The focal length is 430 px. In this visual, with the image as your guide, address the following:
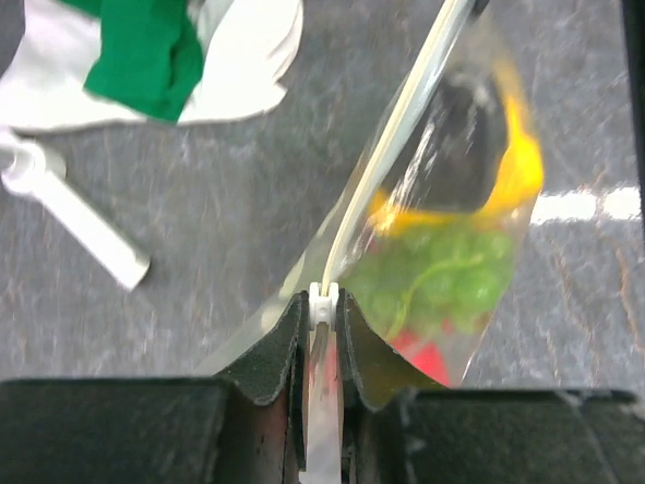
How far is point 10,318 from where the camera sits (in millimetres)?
452

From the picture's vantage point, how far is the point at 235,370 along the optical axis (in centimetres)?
8.3

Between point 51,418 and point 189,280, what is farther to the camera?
point 189,280

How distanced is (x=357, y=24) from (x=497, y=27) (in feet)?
0.418

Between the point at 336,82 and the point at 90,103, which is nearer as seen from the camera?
the point at 336,82

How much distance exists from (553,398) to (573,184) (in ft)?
1.205

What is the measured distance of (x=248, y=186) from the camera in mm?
411

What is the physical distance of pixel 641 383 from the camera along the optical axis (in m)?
0.312

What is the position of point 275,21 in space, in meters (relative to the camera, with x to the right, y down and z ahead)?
(-0.045, -0.210, 0.409)

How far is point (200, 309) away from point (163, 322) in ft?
0.134

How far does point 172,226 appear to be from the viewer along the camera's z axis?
0.424 metres

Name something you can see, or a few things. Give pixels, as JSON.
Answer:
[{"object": "zipper", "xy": [395, 138]}]

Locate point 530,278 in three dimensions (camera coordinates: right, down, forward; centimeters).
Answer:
(16.8, 3.0, 34.0)

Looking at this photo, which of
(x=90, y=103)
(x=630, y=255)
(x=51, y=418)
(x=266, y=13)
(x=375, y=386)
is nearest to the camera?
(x=51, y=418)

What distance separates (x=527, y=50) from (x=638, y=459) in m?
0.415

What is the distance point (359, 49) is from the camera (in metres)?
0.406

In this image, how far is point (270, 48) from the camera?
41.0 cm

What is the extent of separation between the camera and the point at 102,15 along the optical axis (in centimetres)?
40.3
